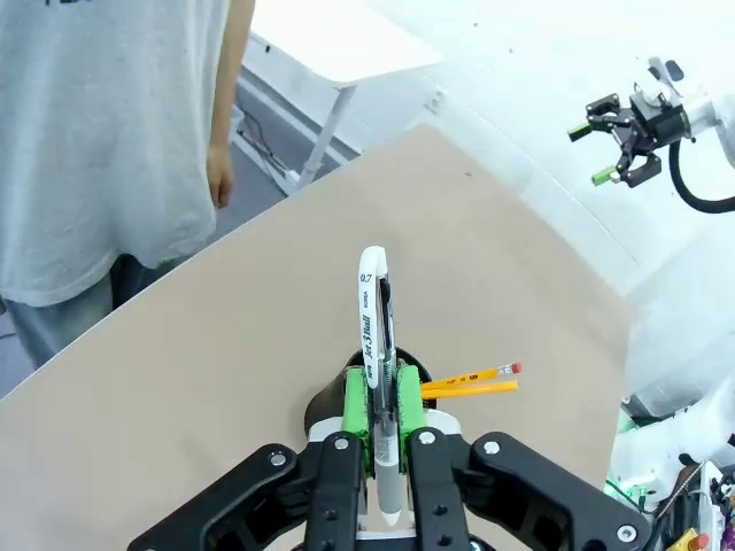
1. Does the camera see the spot at pixel [271, 43] from a shorter distance than the spot at pixel [294, 341]?
no
2. Which of the spot at pixel [241, 331] and the spot at pixel [283, 100] is the camera farther from?
the spot at pixel [283, 100]
3. What is the depth value of the spot at pixel [552, 164]?
61.8 inches
4. How much distance lies between the spot at pixel [241, 331] and the spot at pixel [271, 43], point to point?
25.9 inches
